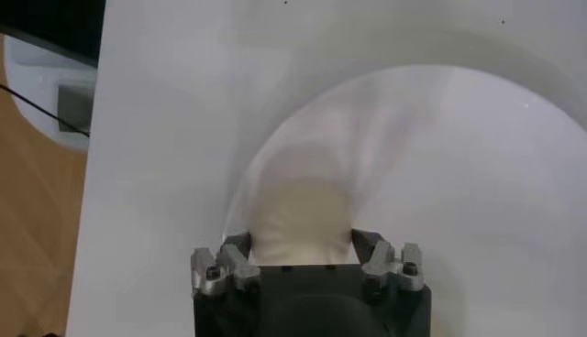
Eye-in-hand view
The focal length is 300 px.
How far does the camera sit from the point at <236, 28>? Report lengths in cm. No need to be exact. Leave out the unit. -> 27
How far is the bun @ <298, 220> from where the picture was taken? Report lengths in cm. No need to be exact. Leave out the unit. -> 23
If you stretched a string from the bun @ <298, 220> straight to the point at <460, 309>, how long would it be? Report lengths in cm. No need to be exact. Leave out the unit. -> 15
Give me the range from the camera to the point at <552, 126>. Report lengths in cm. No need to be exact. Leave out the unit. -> 23
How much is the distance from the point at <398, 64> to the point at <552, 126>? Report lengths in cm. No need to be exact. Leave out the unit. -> 13
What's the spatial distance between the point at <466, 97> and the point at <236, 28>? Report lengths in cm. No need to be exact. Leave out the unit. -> 20
